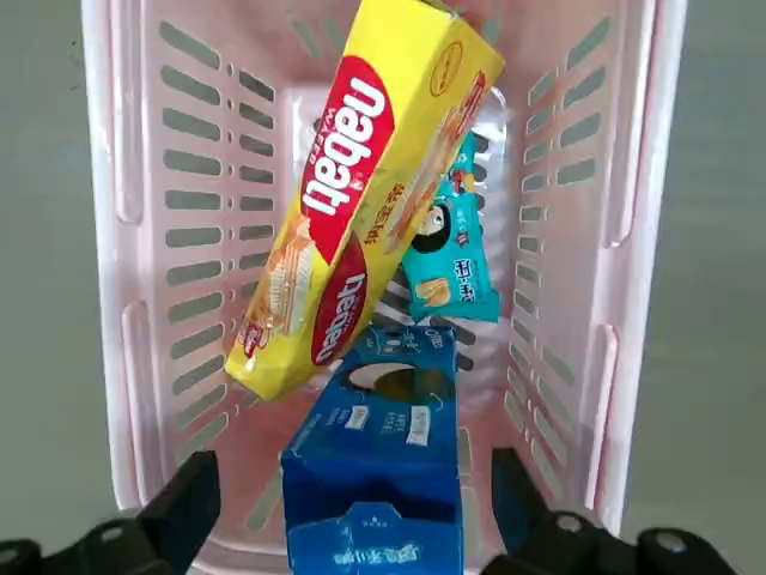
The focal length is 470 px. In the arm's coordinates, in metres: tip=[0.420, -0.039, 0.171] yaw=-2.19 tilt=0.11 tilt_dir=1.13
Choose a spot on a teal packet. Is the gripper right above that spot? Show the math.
Teal packet: at (445, 258)
Going straight down, the gripper lands at: (359, 451)
Gap right in the image ≈ 0.030 m
Gap up in the image ≈ 0.056 m
Image right, in the arm's axes = (cos(yaw), sin(yaw)) = (cos(-2.19), sin(-2.19)) = (-0.580, -0.814)
Image up, in the arm's axes = (-sin(yaw), cos(yaw)) = (0.814, -0.580)
Move = gap right * image right + gap up * image up = 0.030 * (-0.580, -0.814) + 0.056 * (0.814, -0.580) = (0.028, -0.057) m
Target = tip + move = (0.420, -0.039) + (0.028, -0.057) = (0.448, -0.096) m
Length of the move = sqrt(0.028^2 + (-0.057)^2) = 0.064 m
Lined up (within 0.02 m)? 0.064 >= 0.02, so no
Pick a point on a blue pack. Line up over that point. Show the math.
Blue pack: at (371, 476)
Going straight down, the gripper lands at: (359, 451)
Gap right in the image ≈ 0.005 m
Gap up in the image ≈ -0.004 m
Image right, in the arm's axes = (cos(yaw), sin(yaw)) = (cos(-2.19), sin(-2.19)) = (-0.580, -0.814)
Image up, in the arm's axes = (-sin(yaw), cos(yaw)) = (0.814, -0.580)
Move = gap right * image right + gap up * image up = 0.005 * (-0.580, -0.814) + (-0.004) * (0.814, -0.580) = (-0.006, -0.002) m
Target = tip + move = (0.420, -0.039) + (-0.006, -0.002) = (0.414, -0.041) m
Length of the move = sqrt((-0.006)^2 + (-0.002)^2) = 0.006 m
Lined up before moving (within 0.02 m)? 0.006 < 0.02, so yes
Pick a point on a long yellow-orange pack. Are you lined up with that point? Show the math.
Long yellow-orange pack: at (415, 72)
Going straight down, the gripper lands at: (359, 451)
Gap right in the image ≈ 0.018 m
Gap up in the image ≈ 0.132 m
Image right, in the arm's axes = (cos(yaw), sin(yaw)) = (cos(-2.19), sin(-2.19)) = (-0.580, -0.814)
Image up, in the arm's axes = (-sin(yaw), cos(yaw)) = (0.814, -0.580)
Move = gap right * image right + gap up * image up = 0.018 * (-0.580, -0.814) + 0.132 * (0.814, -0.580) = (0.097, -0.091) m
Target = tip + move = (0.420, -0.039) + (0.097, -0.091) = (0.517, -0.130) m
Length of the move = sqrt(0.097^2 + (-0.091)^2) = 0.133 m
Lined up (within 0.02 m)? 0.133 >= 0.02, so no
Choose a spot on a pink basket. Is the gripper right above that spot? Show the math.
Pink basket: at (206, 90)
Going straight down, the gripper lands at: (359, 451)
Gap right in the image ≈ -0.082 m
Gap up in the image ≈ 0.139 m
Image right, in the arm's axes = (cos(yaw), sin(yaw)) = (cos(-2.19), sin(-2.19)) = (-0.580, -0.814)
Image up, in the arm's axes = (-sin(yaw), cos(yaw)) = (0.814, -0.580)
Move = gap right * image right + gap up * image up = -0.082 * (-0.580, -0.814) + 0.139 * (0.814, -0.580) = (0.161, -0.014) m
Target = tip + move = (0.420, -0.039) + (0.161, -0.014) = (0.581, -0.053) m
Length of the move = sqrt(0.161^2 + (-0.014)^2) = 0.162 m
Lined up (within 0.02 m)? 0.162 >= 0.02, so no
